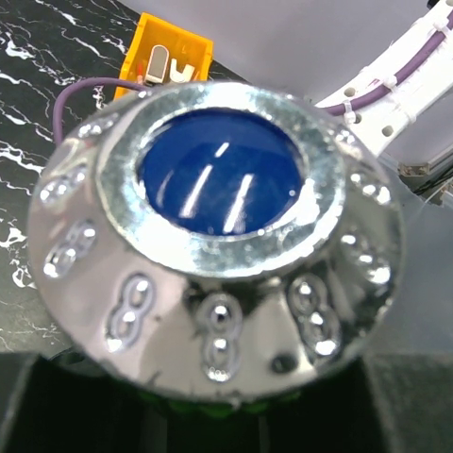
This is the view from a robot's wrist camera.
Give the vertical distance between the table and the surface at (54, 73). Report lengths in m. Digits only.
0.000
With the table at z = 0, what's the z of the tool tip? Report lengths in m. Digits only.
0.340
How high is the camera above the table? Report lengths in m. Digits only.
0.470
